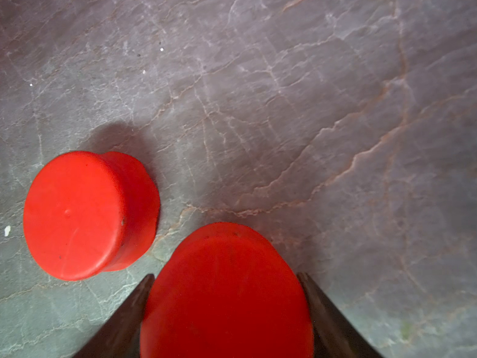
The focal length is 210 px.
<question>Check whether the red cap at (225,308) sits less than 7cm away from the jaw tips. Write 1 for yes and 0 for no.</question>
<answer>1</answer>
